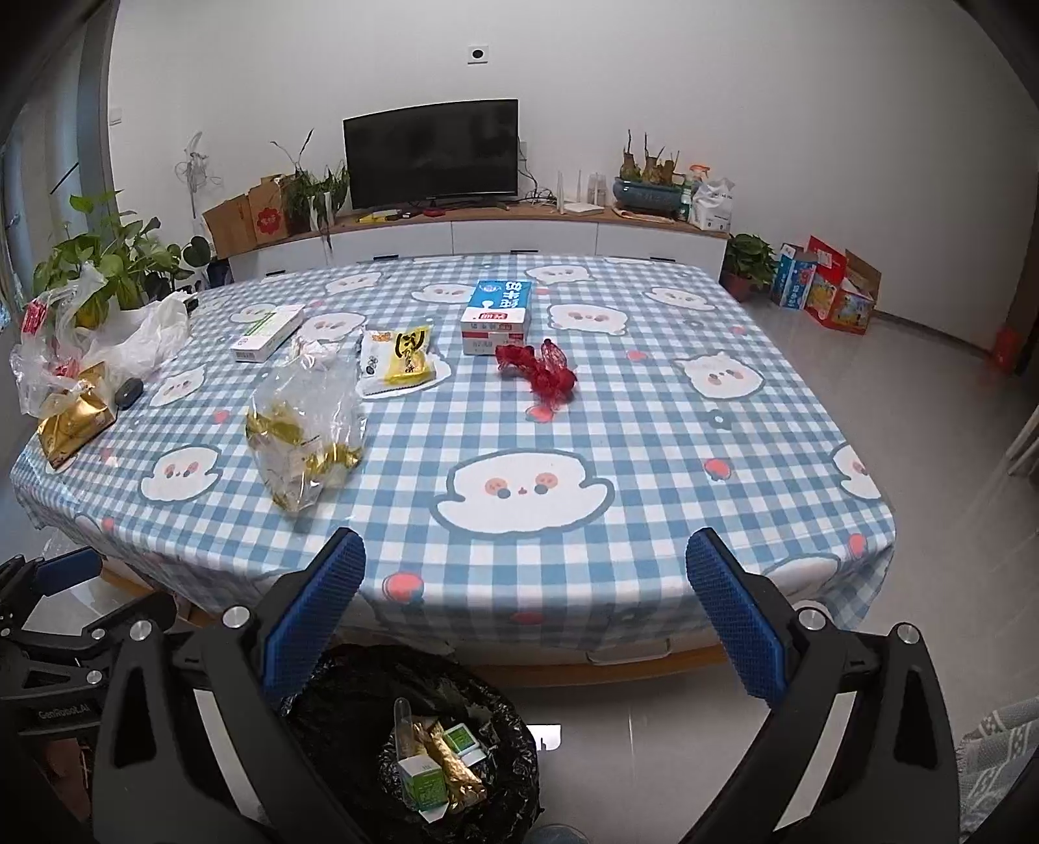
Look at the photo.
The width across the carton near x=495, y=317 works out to 3 inches.
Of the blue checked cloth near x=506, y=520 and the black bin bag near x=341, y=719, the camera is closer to the blue checked cloth.
